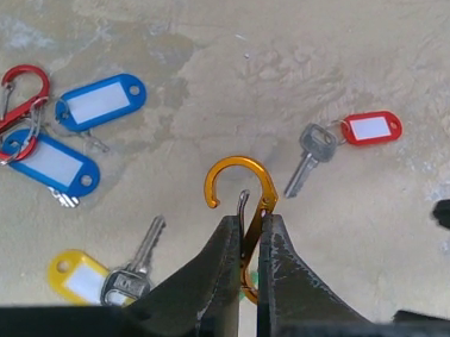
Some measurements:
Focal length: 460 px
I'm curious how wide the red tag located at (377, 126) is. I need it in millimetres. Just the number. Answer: 21
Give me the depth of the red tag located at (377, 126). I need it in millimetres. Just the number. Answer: 316
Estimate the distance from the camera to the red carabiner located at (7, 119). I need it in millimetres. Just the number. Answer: 228
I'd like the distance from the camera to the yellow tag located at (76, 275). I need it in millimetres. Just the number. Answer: 233
